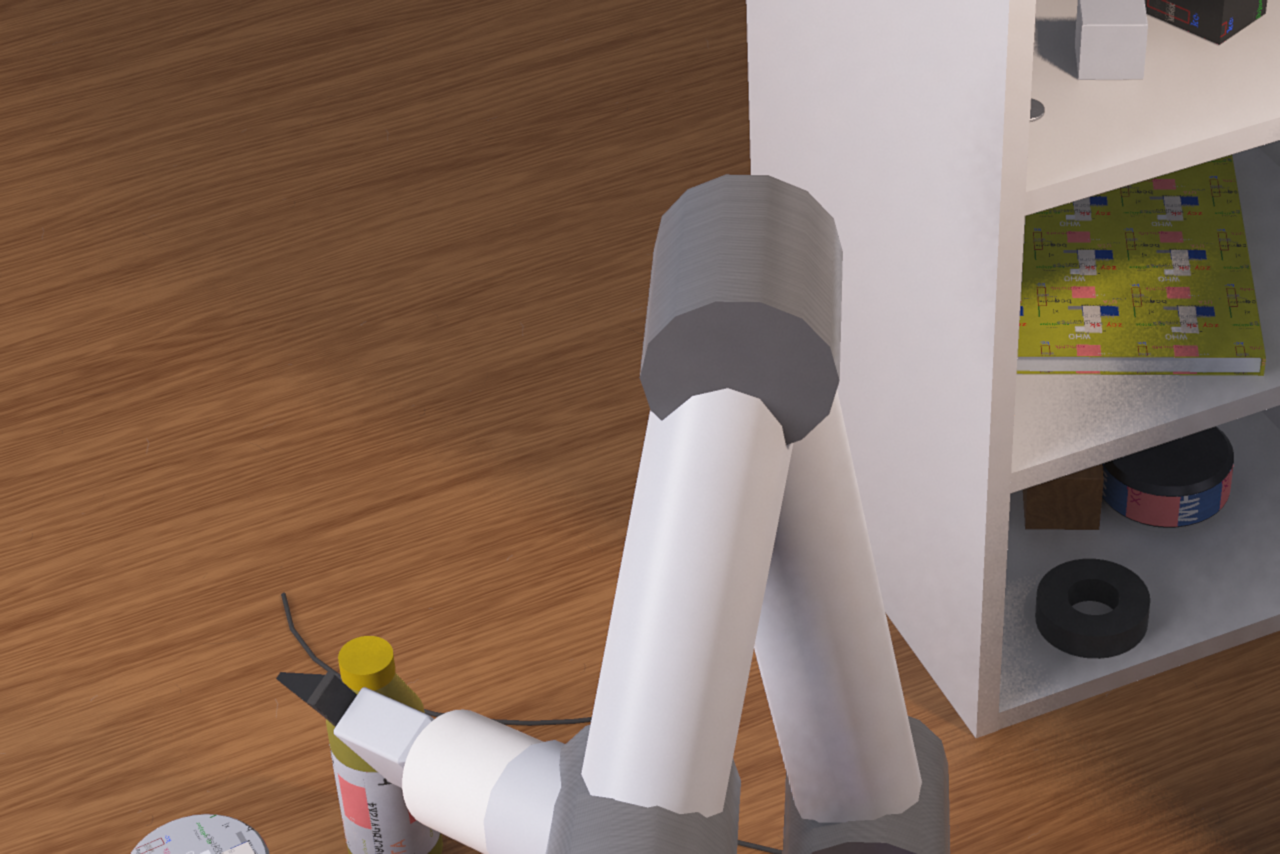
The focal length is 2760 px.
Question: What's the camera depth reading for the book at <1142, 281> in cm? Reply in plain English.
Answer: I'd estimate 162 cm.

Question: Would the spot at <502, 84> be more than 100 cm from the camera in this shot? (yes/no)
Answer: Yes

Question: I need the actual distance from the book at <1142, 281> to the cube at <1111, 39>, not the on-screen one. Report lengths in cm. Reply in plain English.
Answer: Estimated: 21 cm.

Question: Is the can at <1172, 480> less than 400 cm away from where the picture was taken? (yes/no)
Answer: Yes

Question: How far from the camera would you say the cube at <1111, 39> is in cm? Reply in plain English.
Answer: I'd estimate 146 cm.

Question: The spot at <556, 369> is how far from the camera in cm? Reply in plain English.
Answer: That's 193 cm.

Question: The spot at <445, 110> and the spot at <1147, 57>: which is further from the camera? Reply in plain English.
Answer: Farther: the spot at <445, 110>

